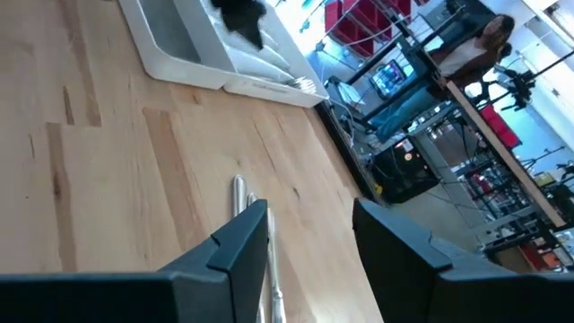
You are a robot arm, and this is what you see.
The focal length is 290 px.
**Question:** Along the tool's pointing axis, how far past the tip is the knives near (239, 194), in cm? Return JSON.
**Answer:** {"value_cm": 21.6}

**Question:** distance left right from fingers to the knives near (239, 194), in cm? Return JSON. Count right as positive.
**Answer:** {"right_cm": -6.9}

